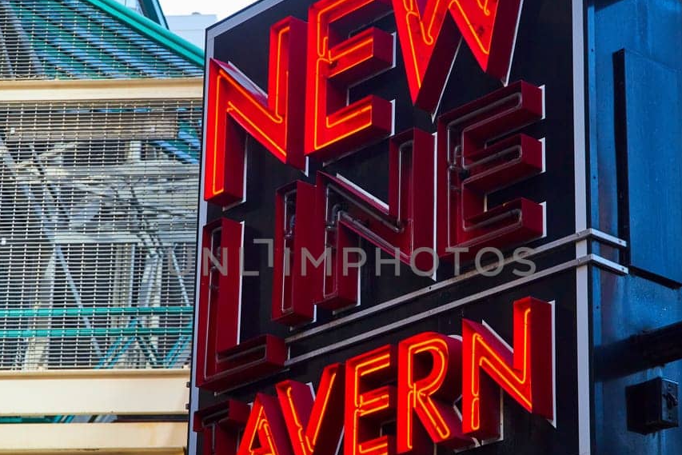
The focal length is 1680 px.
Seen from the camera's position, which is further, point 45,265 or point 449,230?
point 45,265

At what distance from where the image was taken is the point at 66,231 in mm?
14731

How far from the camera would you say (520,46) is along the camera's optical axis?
10.7m

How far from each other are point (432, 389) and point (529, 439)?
2.71ft

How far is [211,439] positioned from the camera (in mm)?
11862

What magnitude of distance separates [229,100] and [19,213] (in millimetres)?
2934

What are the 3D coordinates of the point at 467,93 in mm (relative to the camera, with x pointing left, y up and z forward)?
(-823, 874, 10983)

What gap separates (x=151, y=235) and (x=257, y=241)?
2561 millimetres

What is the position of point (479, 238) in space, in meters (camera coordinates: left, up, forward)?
(-0.84, -0.07, 10.25)

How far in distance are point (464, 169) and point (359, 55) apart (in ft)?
5.29

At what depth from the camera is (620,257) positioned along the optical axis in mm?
9726

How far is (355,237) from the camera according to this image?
11.3m

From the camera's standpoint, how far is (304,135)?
12.1 m

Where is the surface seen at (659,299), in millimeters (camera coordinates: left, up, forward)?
(-1864, -421, 9853)

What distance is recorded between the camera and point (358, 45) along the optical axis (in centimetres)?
1187

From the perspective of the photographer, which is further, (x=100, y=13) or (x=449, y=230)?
(x=100, y=13)

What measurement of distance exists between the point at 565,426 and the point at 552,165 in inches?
66.5

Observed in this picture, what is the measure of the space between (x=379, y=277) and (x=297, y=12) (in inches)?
106

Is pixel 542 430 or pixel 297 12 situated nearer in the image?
pixel 542 430

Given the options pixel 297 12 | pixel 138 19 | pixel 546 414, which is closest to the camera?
pixel 546 414

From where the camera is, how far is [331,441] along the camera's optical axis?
35.5 ft

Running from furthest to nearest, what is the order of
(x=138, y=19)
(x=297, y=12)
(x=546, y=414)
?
(x=138, y=19)
(x=297, y=12)
(x=546, y=414)

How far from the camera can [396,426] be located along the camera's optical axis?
1023 cm
